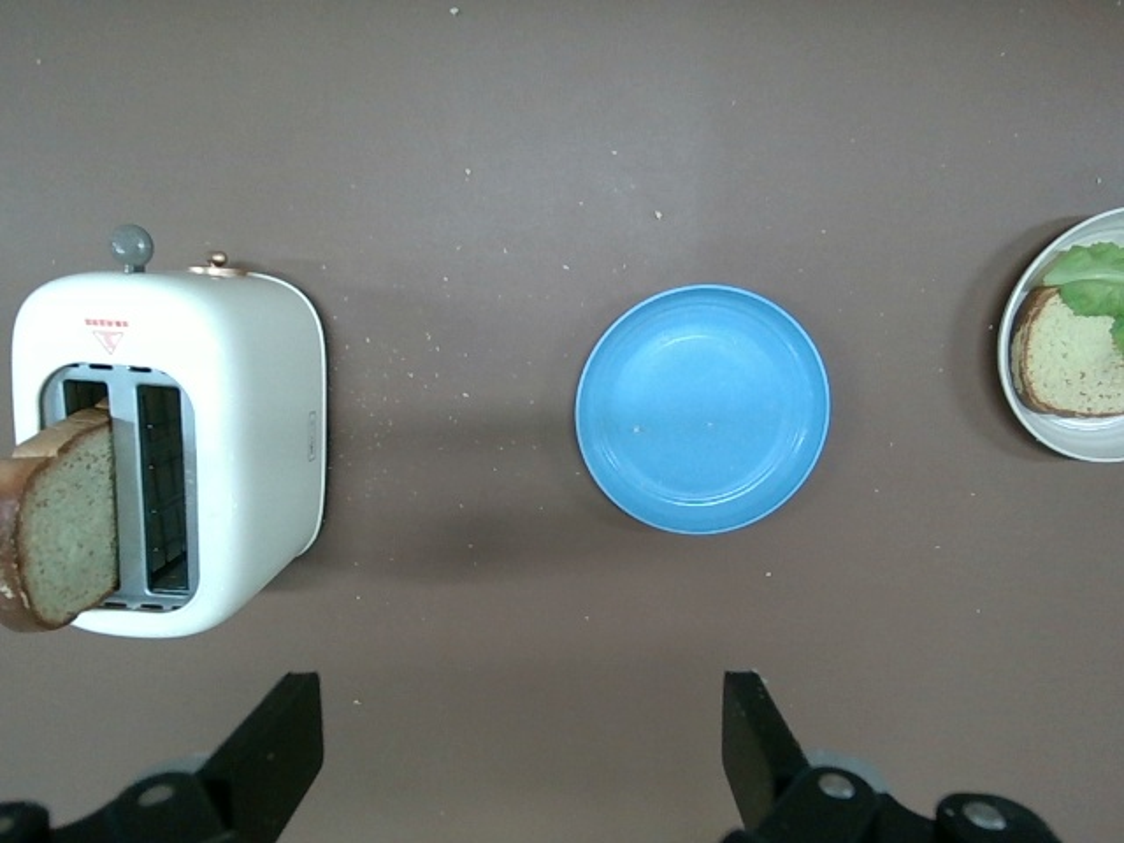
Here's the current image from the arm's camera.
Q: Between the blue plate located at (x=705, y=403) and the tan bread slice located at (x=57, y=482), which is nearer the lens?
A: The tan bread slice is in front.
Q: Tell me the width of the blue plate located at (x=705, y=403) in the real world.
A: Maybe 19.8 cm.
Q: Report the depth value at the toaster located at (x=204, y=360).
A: It's 38.4 cm away.
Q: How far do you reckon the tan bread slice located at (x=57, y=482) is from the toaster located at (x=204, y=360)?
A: 9.5 cm
